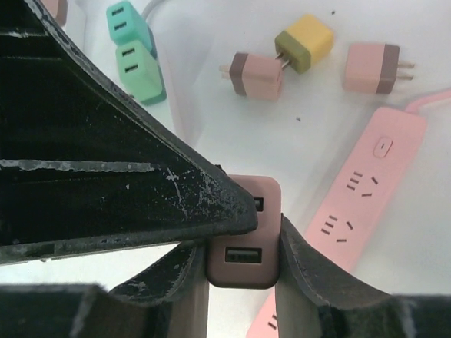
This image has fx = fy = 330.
<question>Counting objects from the left edge of the photo, would the pink power strip be counted before the seated pink plug at <253, 72>?</question>
<answer>No.</answer>
<question>If a plate must go to the left of both the pink power strip and the seated pink plug at <253, 72> in the image, which one must it go beside, the seated pink plug at <253, 72> or the pink power strip?</question>
<answer>The seated pink plug.</answer>
